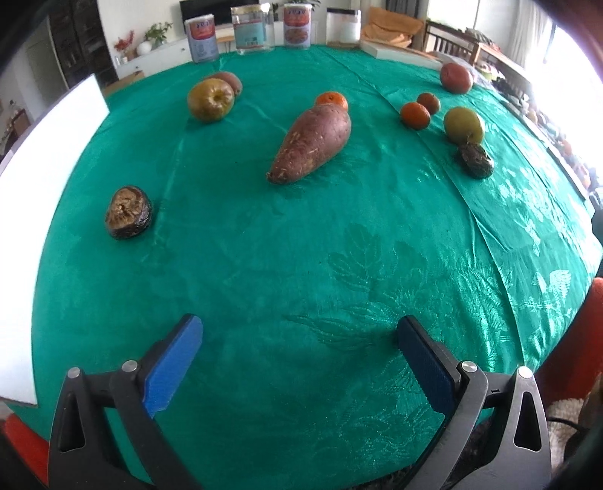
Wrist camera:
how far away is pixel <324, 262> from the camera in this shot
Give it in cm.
Approximately 12.6 centimeters
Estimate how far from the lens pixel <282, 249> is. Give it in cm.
Approximately 13.0 centimeters
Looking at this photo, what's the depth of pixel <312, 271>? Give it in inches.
Approximately 4.9 inches
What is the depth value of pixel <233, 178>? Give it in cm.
Approximately 15.9 centimeters
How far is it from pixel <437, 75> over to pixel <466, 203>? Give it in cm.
Approximately 45.1 centimeters
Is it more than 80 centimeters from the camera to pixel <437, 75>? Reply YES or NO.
NO
